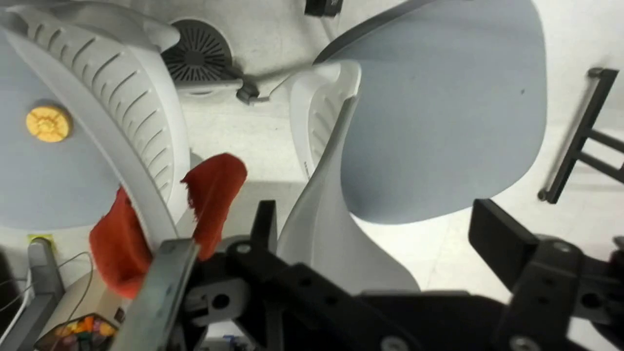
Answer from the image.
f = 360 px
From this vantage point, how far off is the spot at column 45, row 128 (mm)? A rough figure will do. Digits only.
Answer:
695
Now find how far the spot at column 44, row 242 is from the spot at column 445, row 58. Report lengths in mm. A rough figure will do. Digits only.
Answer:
1461
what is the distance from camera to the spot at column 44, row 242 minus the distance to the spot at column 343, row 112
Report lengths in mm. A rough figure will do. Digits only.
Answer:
941
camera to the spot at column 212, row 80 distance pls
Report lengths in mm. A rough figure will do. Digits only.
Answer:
1187
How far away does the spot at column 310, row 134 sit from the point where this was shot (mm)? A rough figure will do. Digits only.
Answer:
622
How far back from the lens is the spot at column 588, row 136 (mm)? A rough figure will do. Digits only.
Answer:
1361
